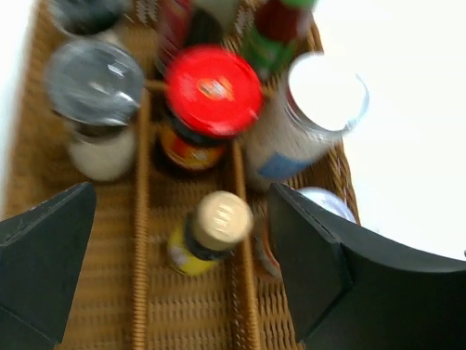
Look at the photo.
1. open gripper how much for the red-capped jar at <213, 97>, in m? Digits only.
0.061
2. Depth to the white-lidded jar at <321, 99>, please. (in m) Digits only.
0.244
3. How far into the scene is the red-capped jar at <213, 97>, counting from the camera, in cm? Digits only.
24.7
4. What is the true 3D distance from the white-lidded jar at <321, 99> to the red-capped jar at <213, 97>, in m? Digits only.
0.073
